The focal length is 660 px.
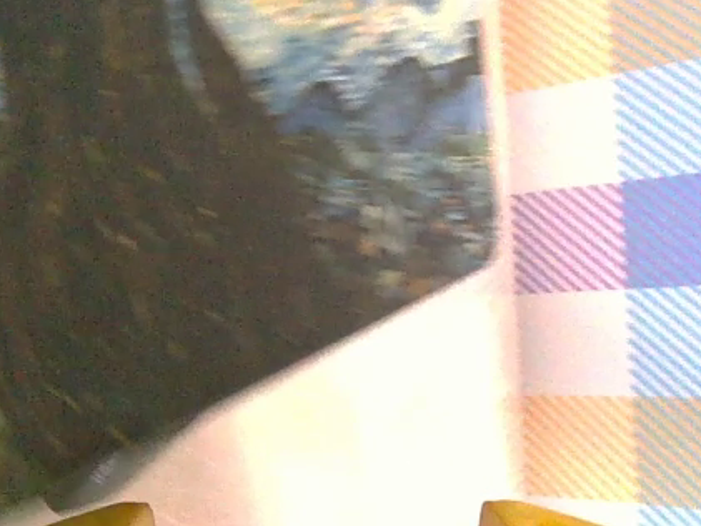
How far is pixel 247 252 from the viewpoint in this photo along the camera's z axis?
0.07 metres

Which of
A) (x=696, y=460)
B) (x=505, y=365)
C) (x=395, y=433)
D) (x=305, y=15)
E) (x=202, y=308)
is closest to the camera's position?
(x=202, y=308)

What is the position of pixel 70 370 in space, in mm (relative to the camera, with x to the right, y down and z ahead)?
(-23, 9, 51)

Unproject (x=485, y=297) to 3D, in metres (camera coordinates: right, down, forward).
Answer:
(0.089, 0.023, 0.439)

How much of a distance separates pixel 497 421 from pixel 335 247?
1.265 feet

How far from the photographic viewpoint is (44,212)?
1.98 inches

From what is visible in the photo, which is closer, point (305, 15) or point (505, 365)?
point (305, 15)

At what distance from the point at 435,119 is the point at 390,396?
0.18m

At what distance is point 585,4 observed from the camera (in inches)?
22.22

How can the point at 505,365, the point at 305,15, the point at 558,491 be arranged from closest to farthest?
the point at 305,15, the point at 505,365, the point at 558,491

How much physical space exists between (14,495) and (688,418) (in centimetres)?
57.1

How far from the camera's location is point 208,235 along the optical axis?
69 mm

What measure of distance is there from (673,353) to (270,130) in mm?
530

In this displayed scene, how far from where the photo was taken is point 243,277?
74 mm

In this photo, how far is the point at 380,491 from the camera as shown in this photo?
0.28m

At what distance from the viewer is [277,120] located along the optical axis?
0.270 feet

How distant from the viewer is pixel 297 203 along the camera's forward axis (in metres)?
0.09

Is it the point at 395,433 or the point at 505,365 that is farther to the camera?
the point at 505,365

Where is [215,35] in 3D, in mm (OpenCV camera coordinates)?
(-15, -25, 72)

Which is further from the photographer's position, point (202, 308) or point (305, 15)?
point (305, 15)

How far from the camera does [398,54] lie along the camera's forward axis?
12.1 cm

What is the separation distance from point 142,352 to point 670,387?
554 millimetres
